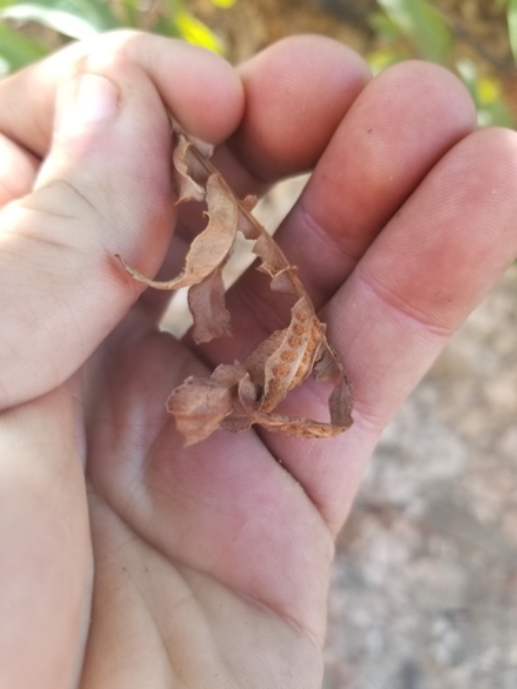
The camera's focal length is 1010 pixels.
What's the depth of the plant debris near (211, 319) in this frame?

20.3 cm

